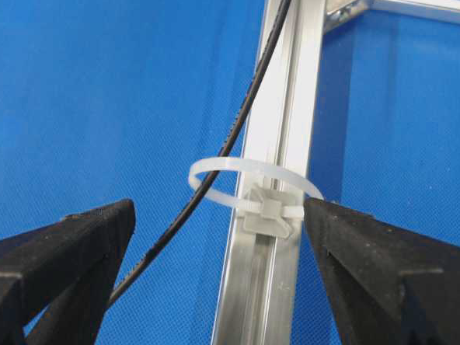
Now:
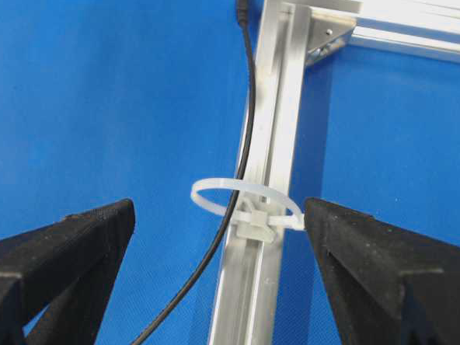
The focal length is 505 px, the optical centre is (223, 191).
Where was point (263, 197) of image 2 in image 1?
[276, 180]
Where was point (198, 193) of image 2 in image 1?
[197, 176]
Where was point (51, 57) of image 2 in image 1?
[28, 22]
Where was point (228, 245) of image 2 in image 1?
[233, 242]
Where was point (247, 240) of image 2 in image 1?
[257, 235]
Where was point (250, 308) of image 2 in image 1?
[261, 317]
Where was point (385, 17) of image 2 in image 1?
out of view
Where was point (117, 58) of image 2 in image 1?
[104, 23]
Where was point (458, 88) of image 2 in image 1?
out of view
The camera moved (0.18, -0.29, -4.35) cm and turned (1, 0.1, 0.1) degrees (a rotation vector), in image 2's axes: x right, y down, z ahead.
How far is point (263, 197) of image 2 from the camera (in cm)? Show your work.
Same point in image 1: (276, 180)
Lens distortion: small
Corrected for the turn = (276, 180) rotated by (-1, -0.1, -0.1) degrees = (275, 189)
Shift in x = 275 - 263 = 12 px
Pixels from centre = 275 - 223 = 52 px
Depth = (focal length * move right - pixels from centre * move ahead) / shift = (505 * 0.18 - 52 * (-4.35)) / 12 = (90.9 - (-226.2)) / 12 = 317.1 / 12 = 26.4 cm
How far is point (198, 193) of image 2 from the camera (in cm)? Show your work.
Same point in image 1: (197, 176)
Lens distortion: small
Corrected for the turn = (197, 176) rotated by (-1, -0.1, -0.1) degrees = (196, 185)
Shift in y = 185 - 193 = -8 px, too small to triangulate
Depth by eye ~ 29.4 cm
